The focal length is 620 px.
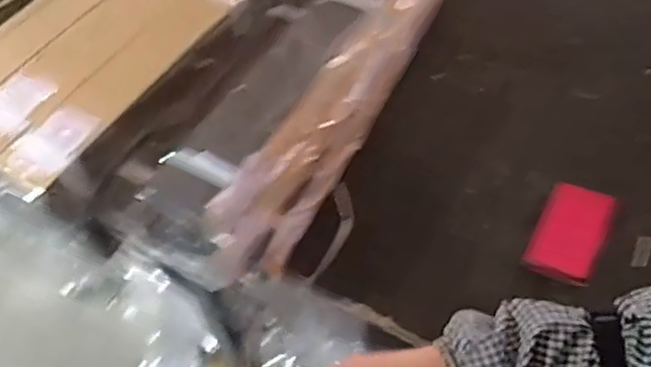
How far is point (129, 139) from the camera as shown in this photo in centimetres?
88.9

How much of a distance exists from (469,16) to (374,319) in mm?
611

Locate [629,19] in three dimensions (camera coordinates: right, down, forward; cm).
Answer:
(59.7, -32.3, 121.1)

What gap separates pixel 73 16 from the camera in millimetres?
965

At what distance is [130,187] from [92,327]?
141.6cm

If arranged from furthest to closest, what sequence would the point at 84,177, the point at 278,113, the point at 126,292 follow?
the point at 126,292 → the point at 278,113 → the point at 84,177

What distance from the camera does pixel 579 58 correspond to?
1.189m

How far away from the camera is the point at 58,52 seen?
3.099 ft

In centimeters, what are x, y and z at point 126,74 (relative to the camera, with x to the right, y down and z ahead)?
(-31.5, -17.4, 97.8)

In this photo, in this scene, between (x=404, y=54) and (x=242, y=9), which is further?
(x=404, y=54)

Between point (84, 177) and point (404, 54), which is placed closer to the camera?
point (84, 177)

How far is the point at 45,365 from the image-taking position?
6.610 feet

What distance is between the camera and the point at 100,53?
96.5 cm

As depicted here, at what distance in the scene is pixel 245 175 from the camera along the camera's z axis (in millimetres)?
778

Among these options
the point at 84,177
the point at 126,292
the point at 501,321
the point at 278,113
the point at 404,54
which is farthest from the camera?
the point at 126,292

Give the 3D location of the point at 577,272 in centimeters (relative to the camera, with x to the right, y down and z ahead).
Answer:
(36.9, 13.0, 90.4)

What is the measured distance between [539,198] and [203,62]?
578 millimetres

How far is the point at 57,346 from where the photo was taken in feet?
6.684

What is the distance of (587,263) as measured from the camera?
90.9 cm

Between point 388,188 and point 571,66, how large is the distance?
43.1cm

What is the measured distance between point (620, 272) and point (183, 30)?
30.81 inches

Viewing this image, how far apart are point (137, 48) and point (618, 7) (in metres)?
0.922

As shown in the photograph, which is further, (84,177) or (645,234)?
(645,234)
